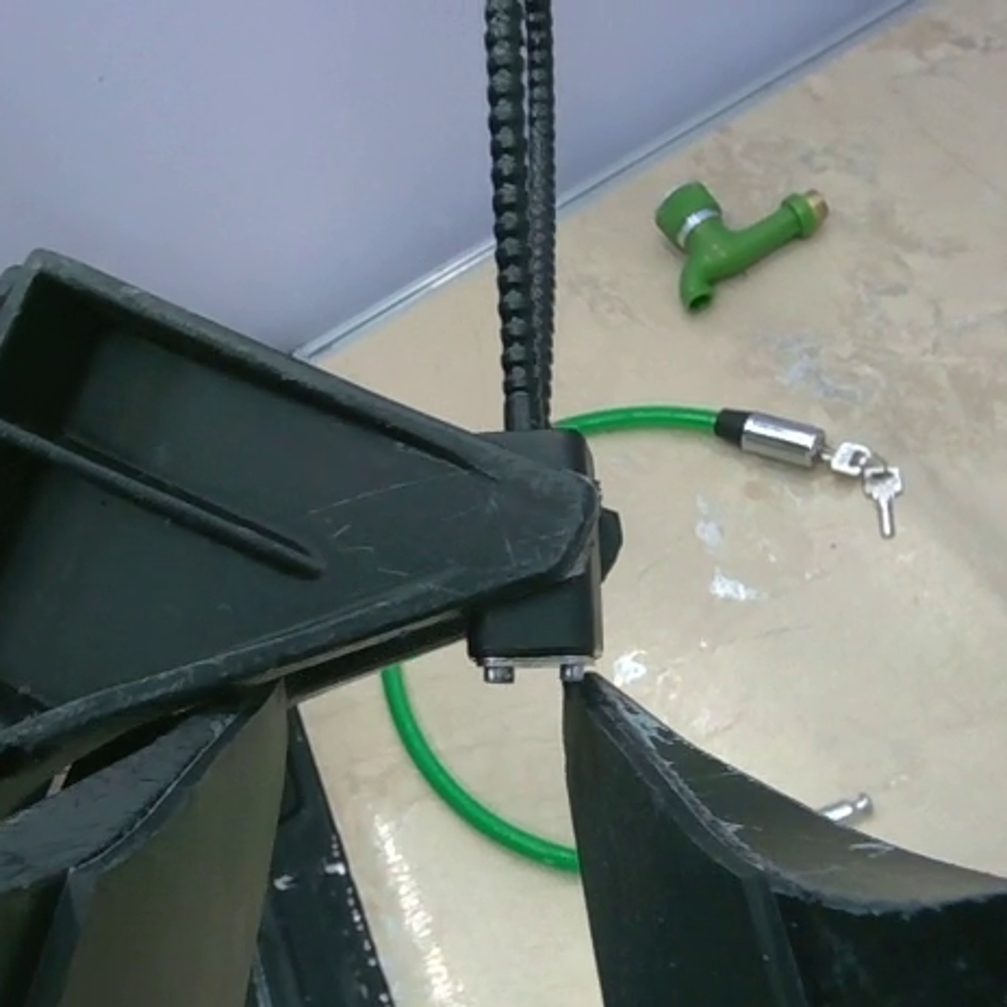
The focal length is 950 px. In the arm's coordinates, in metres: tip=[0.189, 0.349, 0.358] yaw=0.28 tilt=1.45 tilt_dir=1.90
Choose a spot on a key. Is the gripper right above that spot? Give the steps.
Key: pixel (882, 482)
Where the gripper would land: (417, 700)
Gap right in the image ≈ 0.135 m
Gap up in the image ≈ 0.248 m
Image right, in the arm's axes = (cos(yaw), sin(yaw)) = (cos(0.28), sin(0.28)) = (0.961, 0.276)
Image up, in the arm's axes = (-sin(yaw), cos(yaw)) = (-0.276, 0.961)
Move = gap right × image right + gap up × image up = 0.135 × (0.961, 0.276) + 0.248 × (-0.276, 0.961) = (0.061, 0.276) m
Goal = tip + move = (0.189, 0.349) + (0.061, 0.276) = (0.250, 0.625) m
Length of the move = √(0.061² + 0.276²) = 0.283 m
Lined up (within 0.02 m)? 0.283 ≥ 0.02, so no
